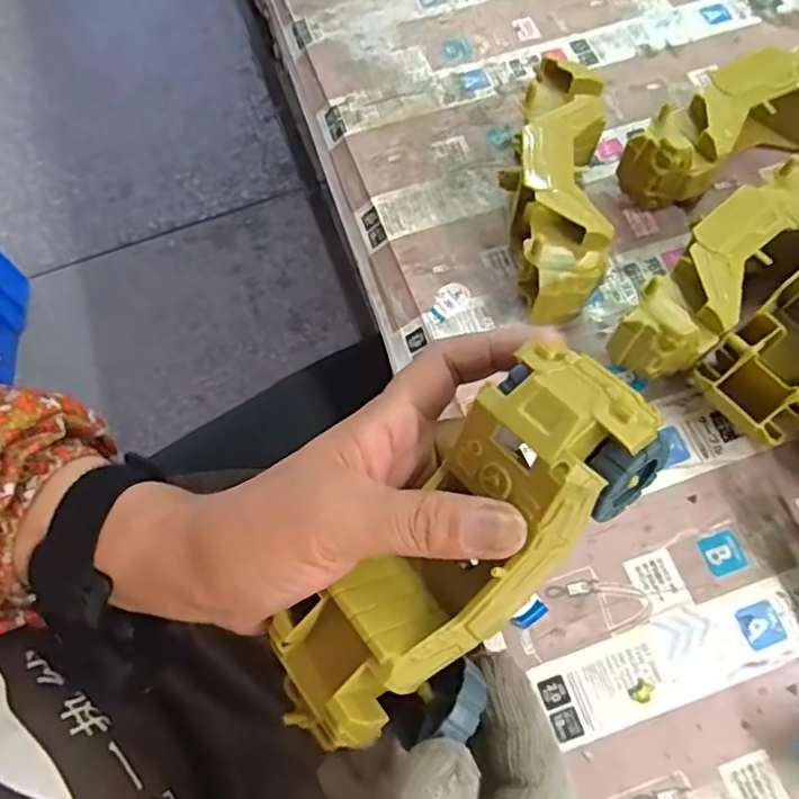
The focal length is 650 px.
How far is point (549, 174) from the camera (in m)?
0.35
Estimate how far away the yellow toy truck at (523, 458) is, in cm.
23.6
